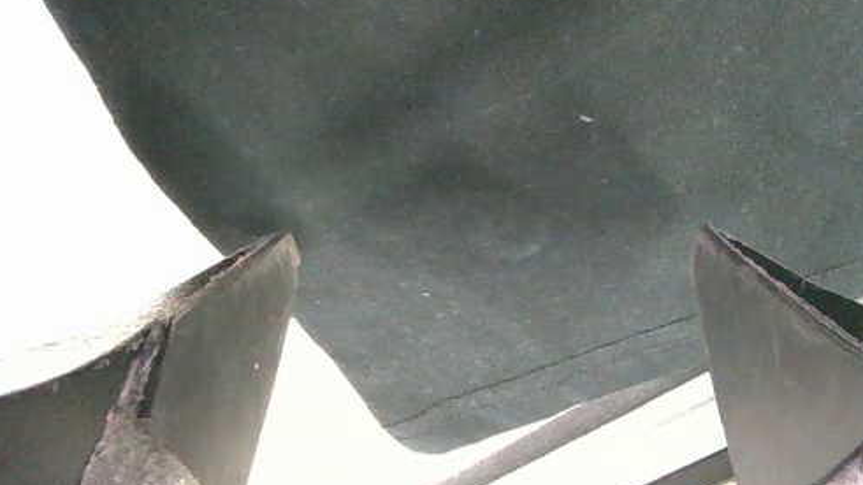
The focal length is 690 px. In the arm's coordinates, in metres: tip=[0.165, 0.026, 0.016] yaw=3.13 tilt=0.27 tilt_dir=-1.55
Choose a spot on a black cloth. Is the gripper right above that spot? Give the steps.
Black cloth: at (482, 14)
Spot straight below the gripper: (491, 213)
Error right in the image ≈ -0.001 m
Error up in the image ≈ 0.049 m
Image right, in the arm's axes = (cos(yaw), sin(yaw)) = (cos(3.13), sin(3.13)) = (-1.000, 0.012)
Image up, in the arm's axes = (-sin(yaw), cos(yaw)) = (-0.012, -1.000)
Move = error right * image right + error up * image up = -0.001 * (-1.000, 0.012) + 0.049 * (-0.012, -1.000) = (0.000, -0.049) m
Target = tip + move = (0.165, 0.026) + (0.000, -0.049) = (0.165, -0.023) m
Length of the move = sqrt(0.000^2 + (-0.049)^2) = 0.049 m
Lined up (within 0.02 m)? 0.049 >= 0.02, so no
